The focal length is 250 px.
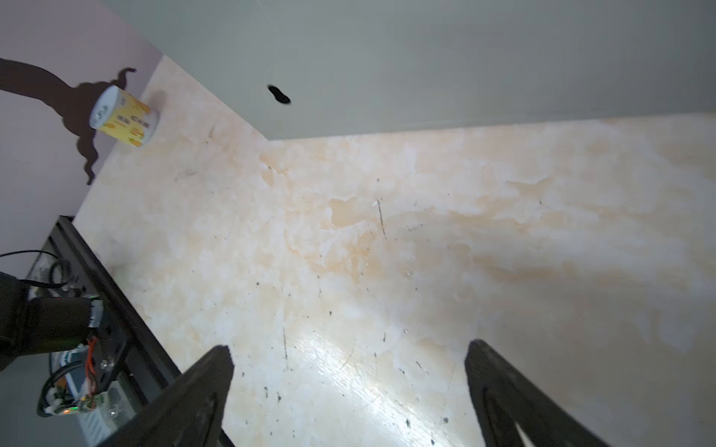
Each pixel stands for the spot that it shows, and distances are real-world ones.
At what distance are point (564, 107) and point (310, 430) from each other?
0.954 feet

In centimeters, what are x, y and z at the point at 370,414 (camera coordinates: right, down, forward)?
(1.7, 13.9, 18.4)

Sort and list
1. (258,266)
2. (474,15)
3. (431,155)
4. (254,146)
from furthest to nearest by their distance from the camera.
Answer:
(254,146) > (258,266) > (431,155) > (474,15)

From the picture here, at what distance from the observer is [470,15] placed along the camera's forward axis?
128 mm

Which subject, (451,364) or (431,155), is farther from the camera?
(431,155)

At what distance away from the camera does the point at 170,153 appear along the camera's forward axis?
1.321 ft

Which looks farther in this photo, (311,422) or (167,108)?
(167,108)

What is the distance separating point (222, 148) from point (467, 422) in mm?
377

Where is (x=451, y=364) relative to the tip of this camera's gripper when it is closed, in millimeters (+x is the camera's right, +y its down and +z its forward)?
(72, 47, 78)

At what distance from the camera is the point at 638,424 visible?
131 mm

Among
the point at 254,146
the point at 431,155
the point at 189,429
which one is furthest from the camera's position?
the point at 254,146

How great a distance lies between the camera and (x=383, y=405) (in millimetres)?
182

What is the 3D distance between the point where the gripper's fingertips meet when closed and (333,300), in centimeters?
12.8

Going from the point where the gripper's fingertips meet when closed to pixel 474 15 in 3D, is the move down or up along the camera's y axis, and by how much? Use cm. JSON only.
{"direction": "up", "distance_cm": 14.4}

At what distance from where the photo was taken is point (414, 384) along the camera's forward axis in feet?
0.582

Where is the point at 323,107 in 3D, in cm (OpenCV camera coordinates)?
(-2.1, -8.8, 22.5)

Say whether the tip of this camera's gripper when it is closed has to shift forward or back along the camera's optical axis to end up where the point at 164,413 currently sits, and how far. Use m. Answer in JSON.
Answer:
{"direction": "back", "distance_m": 0.031}

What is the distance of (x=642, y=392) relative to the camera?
0.134 metres

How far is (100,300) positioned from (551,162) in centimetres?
53.5

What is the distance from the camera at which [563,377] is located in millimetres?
148

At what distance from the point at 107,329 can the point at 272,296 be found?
0.261 metres

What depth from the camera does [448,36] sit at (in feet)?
0.462

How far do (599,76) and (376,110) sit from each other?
13.9cm

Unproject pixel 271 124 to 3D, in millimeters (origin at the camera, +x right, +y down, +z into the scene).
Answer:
(-82, -88, 272)

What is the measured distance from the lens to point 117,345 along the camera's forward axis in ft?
1.014

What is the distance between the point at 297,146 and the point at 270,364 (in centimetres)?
21.1

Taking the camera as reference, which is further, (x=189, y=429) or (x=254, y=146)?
(x=254, y=146)
